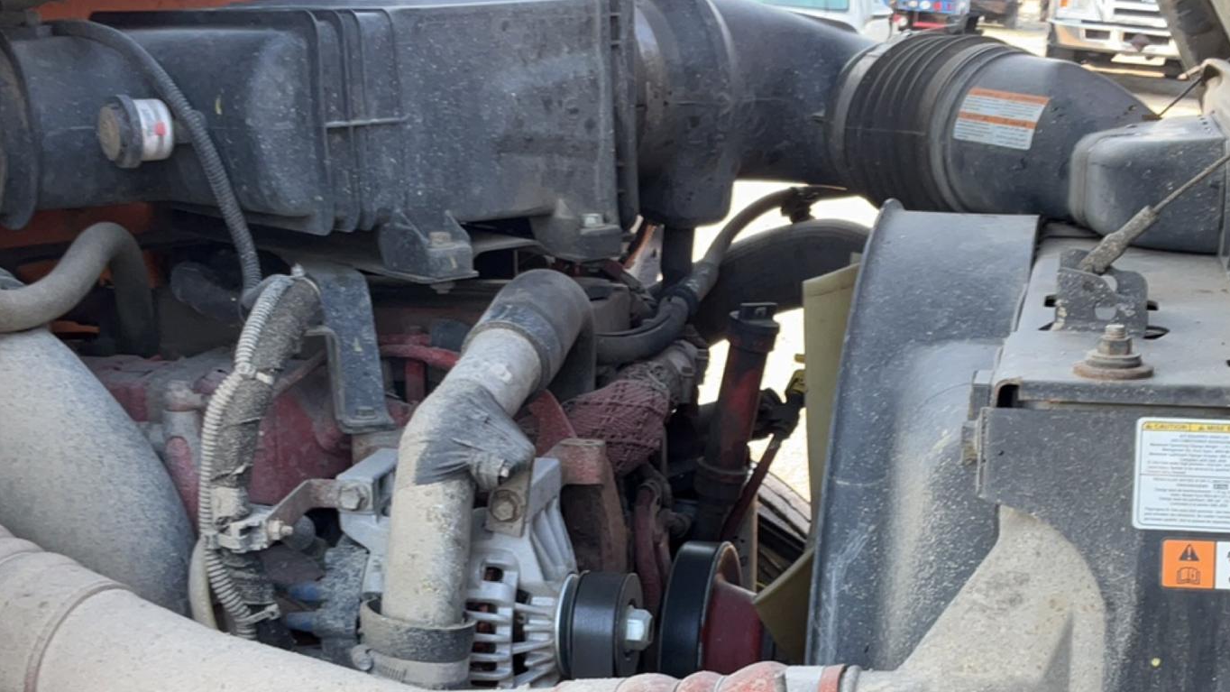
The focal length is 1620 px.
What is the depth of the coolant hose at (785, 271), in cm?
305.9
